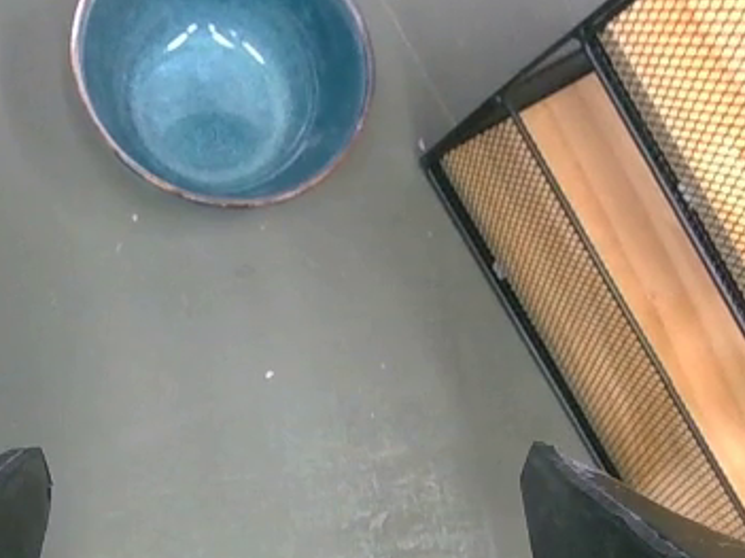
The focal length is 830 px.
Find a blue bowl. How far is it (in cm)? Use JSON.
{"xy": [219, 43], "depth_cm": 43.8}
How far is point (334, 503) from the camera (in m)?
0.44
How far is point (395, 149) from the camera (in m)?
0.47
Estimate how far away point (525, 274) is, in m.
0.45
